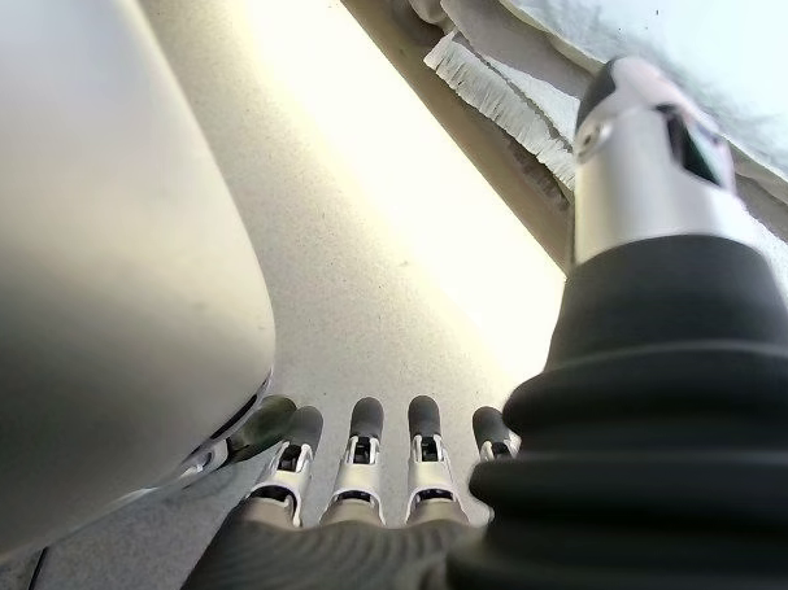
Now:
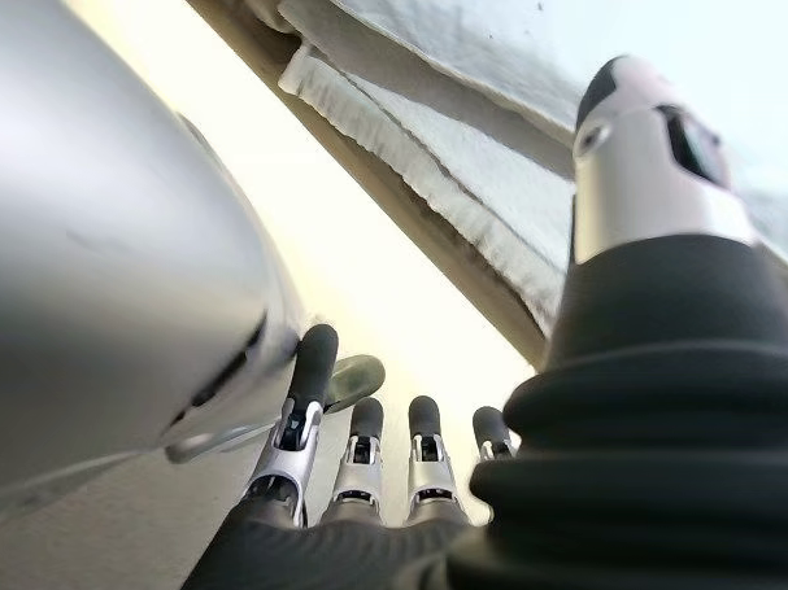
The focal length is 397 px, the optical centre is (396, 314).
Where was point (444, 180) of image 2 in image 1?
[553, 140]
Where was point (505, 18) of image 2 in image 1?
[631, 17]
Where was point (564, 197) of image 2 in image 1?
hidden
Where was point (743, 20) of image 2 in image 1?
out of view
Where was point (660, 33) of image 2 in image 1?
[735, 39]
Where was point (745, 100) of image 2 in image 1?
out of view
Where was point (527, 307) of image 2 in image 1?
hidden
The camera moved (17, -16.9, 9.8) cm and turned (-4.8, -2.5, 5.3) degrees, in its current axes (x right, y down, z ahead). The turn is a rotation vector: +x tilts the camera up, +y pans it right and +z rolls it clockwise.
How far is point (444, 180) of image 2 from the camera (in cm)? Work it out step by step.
Match in image 1: (553, 140)
Lens distortion: small
With the camera's turn undone = (553, 140) rotated by (4.8, 2.5, -5.3) degrees = (561, 79)
Parallax in x = 561 - 444 = 117 px
Pixels from centre = 561 - 396 = 165 px
Depth = (focal length * move right - pixels from centre * move ahead) / parallax = (397 * 17 - 165 * 9.8) / 117 = (6749 - 1617) / 117 = 5132 / 117 = 43.9 cm
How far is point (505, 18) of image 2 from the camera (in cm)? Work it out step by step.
Match in image 1: (631, 17)
Lens distortion: small
With the camera's turn undone = (631, 17) rotated by (4.8, 2.5, -5.3) degrees = (640, -72)
Parallax in x = 640 - 505 = 135 px
Pixels from centre = 640 - 396 = 244 px
Depth = (focal length * move right - pixels from centre * move ahead) / parallax = (397 * 17 - 244 * 9.8) / 135 = (6749 - 2391.2) / 135 = 4357.8 / 135 = 32.3 cm
